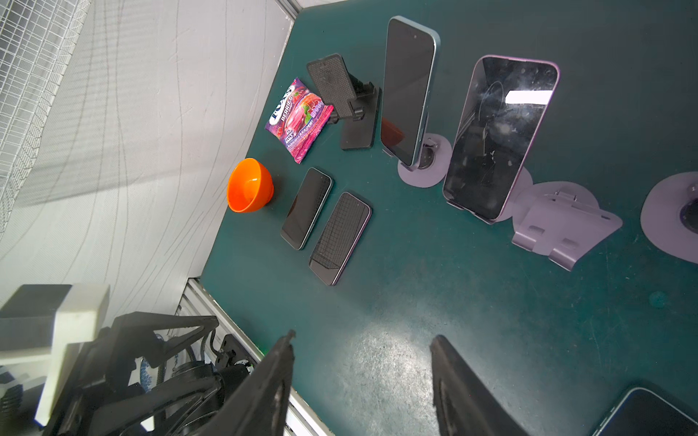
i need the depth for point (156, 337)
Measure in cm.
around 25.8 cm
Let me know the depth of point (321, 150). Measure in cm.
around 50.6 cm
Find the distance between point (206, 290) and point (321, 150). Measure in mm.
around 442 mm
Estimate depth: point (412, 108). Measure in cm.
around 27.9 cm
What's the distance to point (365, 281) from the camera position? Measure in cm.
around 39.6 cm
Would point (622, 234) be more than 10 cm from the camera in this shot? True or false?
true
